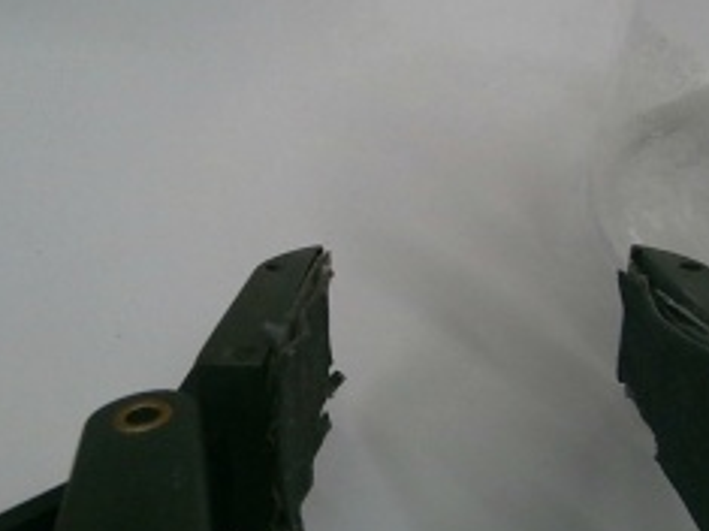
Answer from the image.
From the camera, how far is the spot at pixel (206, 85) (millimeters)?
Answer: 181mm, roughly.
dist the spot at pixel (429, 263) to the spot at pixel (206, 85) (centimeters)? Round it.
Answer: That's roughly 9cm.
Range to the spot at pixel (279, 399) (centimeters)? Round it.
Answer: It's roughly 7cm from the lens.
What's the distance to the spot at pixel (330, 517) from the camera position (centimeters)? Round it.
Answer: 11cm or so.
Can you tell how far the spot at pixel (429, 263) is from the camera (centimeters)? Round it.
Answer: Roughly 14cm from the viewpoint.
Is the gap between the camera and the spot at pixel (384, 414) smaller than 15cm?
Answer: yes
